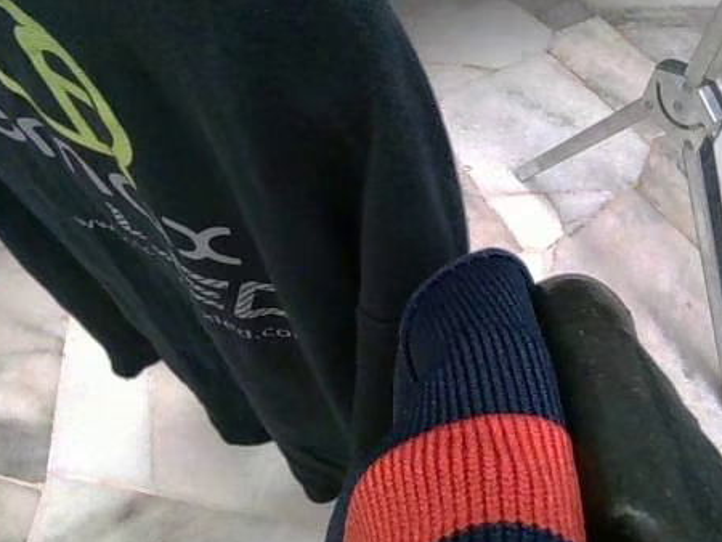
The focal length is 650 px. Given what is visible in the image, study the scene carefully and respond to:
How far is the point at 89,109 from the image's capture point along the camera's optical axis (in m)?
0.18

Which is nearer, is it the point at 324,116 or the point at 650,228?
the point at 324,116

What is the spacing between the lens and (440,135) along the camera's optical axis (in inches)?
4.49

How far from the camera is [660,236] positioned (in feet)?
2.82

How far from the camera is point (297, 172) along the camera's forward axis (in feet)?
0.42

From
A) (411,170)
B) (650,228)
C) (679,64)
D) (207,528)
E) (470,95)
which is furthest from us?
(470,95)

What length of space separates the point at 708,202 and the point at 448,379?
637 mm

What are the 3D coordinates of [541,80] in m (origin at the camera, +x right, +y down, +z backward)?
(0.298, -0.313, -1.046)

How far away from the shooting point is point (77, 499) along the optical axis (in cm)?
76.4

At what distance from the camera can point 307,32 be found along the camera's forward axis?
4.12 inches

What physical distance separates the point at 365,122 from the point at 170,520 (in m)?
0.72

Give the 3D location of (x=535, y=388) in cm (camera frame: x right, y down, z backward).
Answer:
(1.7, 1.1, -6.1)

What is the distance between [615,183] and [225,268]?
80.7 cm

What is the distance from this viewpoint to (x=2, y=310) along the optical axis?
91.6cm

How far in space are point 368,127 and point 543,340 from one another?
0.06m

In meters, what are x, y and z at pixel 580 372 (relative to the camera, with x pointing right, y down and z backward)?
(0.023, 0.011, -0.066)

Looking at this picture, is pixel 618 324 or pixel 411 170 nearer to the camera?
pixel 618 324

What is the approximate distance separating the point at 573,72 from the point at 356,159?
1.04m

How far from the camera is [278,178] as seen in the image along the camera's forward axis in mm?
133

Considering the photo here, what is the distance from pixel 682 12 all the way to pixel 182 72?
1.23 m

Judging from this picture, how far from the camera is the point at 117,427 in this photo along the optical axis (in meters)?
0.80

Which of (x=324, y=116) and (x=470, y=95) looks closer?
(x=324, y=116)

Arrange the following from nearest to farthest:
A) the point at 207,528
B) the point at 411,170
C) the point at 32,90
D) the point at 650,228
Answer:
the point at 411,170 < the point at 32,90 < the point at 207,528 < the point at 650,228
